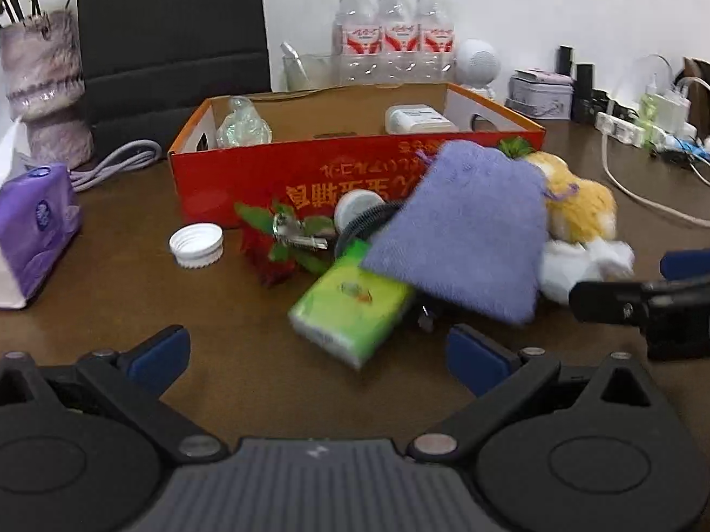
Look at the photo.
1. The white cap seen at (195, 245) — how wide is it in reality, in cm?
4.0 cm
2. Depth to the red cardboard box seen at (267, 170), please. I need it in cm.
29.8 cm
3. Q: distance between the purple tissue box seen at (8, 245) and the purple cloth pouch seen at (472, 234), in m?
0.307 m
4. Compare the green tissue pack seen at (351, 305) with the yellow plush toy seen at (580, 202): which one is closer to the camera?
the green tissue pack
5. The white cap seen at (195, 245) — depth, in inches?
10.9 in
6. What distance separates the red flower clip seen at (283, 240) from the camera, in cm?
24.9 cm
